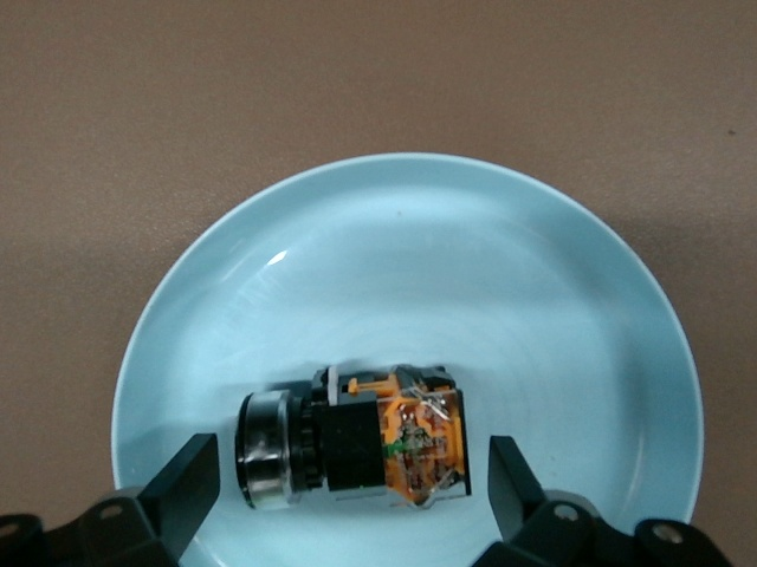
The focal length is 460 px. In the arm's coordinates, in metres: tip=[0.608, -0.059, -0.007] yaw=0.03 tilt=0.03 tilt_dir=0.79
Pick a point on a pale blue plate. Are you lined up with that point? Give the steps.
Pale blue plate: pixel (414, 272)
Where the gripper would land: (353, 461)
Gap right in the image ≈ 0.022 m
Gap up in the image ≈ 0.068 m
Image right, in the arm's axes = (cos(yaw), sin(yaw)) = (cos(0.03), sin(0.03)) = (1.000, 0.030)
Image up, in the arm's axes = (-sin(yaw), cos(yaw)) = (-0.030, 1.000)
Move = gap right × image right + gap up × image up = 0.022 × (1.000, 0.030) + 0.068 × (-0.030, 1.000) = (0.020, 0.069) m
Goal = tip + move = (0.608, -0.059) + (0.020, 0.069) = (0.628, 0.010) m
Length of the move = √(0.020² + 0.069²) = 0.072 m
Lined up (within 0.02 m)? 0.072 ≥ 0.02, so no
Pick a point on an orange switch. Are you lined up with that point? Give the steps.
Orange switch: pixel (366, 449)
Where the gripper would land: (353, 461)
Gap right in the image ≈ 0.006 m
Gap up in the image ≈ 0.018 m
Image right, in the arm's axes = (cos(yaw), sin(yaw)) = (cos(0.03), sin(0.03)) = (1.000, 0.030)
Image up, in the arm's axes = (-sin(yaw), cos(yaw)) = (-0.030, 1.000)
Move = gap right × image right + gap up × image up = 0.006 × (1.000, 0.030) + 0.018 × (-0.030, 1.000) = (0.005, 0.018) m
Goal = tip + move = (0.608, -0.059) + (0.005, 0.018) = (0.613, -0.041) m
Length of the move = √(0.005² + 0.018²) = 0.019 m
Lined up (within 0.02 m)? 0.019 < 0.02, so yes
